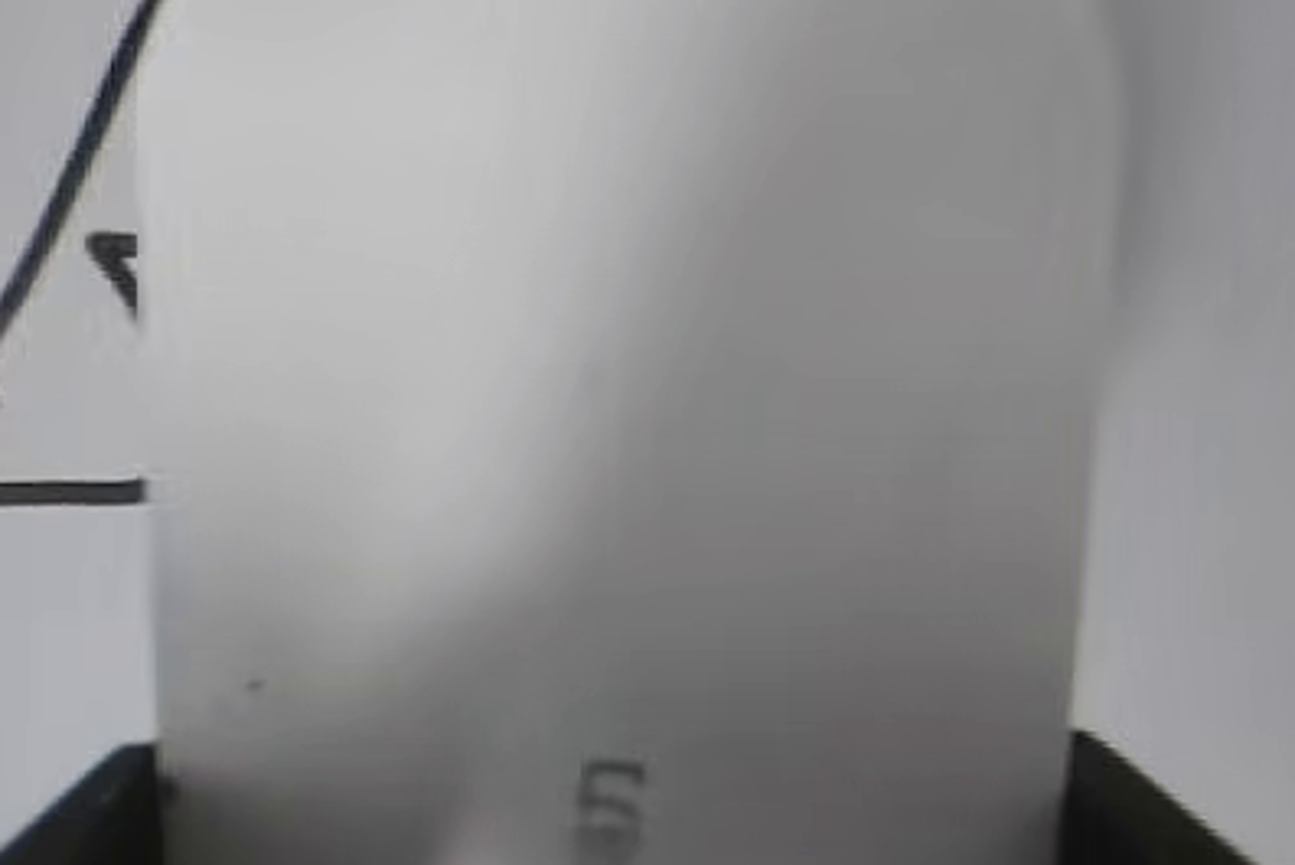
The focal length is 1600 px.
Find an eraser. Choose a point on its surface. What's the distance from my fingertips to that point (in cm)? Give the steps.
Where the fingertips would meet: pixel (598, 844), depth ≈ 12.1 cm
Eraser: pixel (627, 439), depth ≈ 9.6 cm
Forward = object depth - fingertip depth = 9.6 - 12.1 = -2.5 cm
Right of the fingertips ≈ 0.2 cm
Down from the fingertips ≈ -3.0 cm
Distance = √(forward² + right² + down²) = √((-2.5)² + 0.2² + (-3.0)²) = 3.9 cm
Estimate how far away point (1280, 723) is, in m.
0.24
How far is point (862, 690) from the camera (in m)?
0.10
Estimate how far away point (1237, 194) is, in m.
0.23
